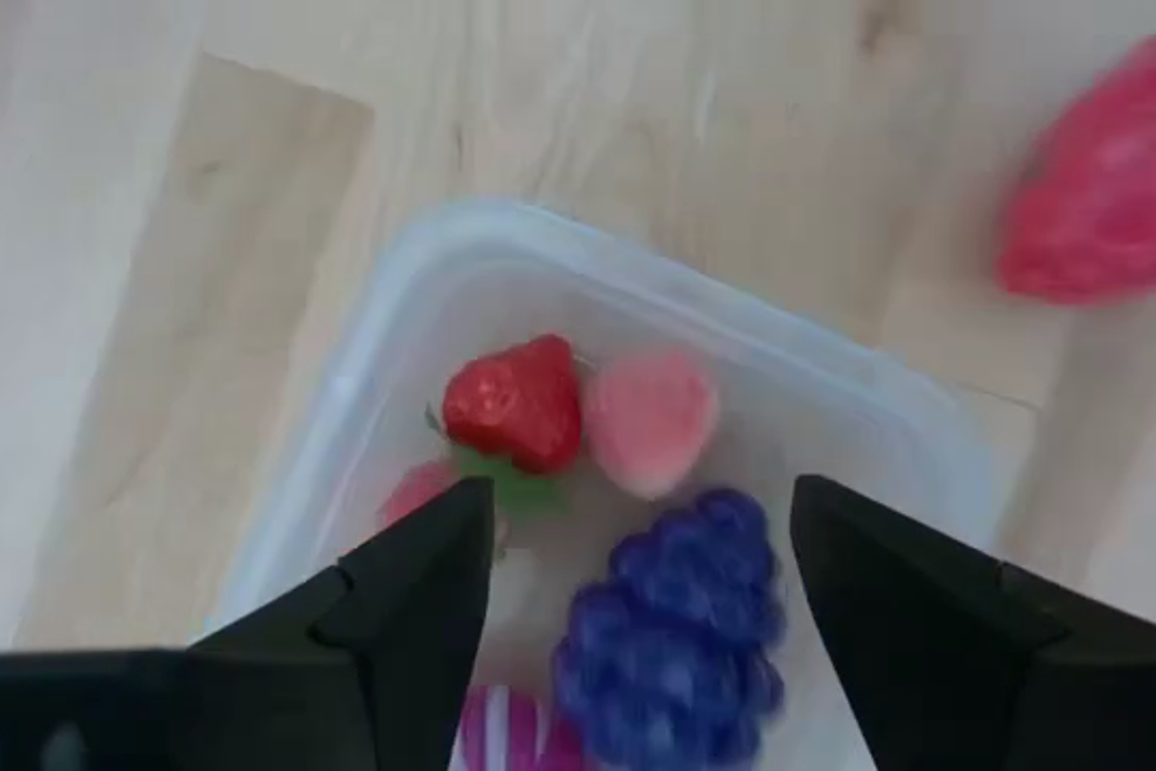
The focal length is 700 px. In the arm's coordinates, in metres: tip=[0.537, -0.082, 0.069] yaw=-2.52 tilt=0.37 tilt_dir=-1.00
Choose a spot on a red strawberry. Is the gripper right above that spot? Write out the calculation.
Red strawberry: pixel (516, 403)
Going straight down, the gripper lands at: (630, 484)
Offset right in the image ≈ -0.024 m
Offset up in the image ≈ 0.017 m
Image right, in the arm's axes = (cos(yaw), sin(yaw)) = (cos(-2.52), sin(-2.52)) = (-0.813, -0.582)
Image up, in the arm's axes = (-sin(yaw), cos(yaw)) = (0.582, -0.813)
Move = offset right × image right + offset up × image up = -0.024 × (-0.813, -0.582) + 0.017 × (0.582, -0.813) = (0.029, 0.000) m
Target = tip + move = (0.537, -0.082) + (0.029, 0.000) = (0.566, -0.082) m
Distance to move = √(0.029² + 0.000²) = 0.029 m
Lined up (within 0.02 m)? 0.029 ≥ 0.02, so no
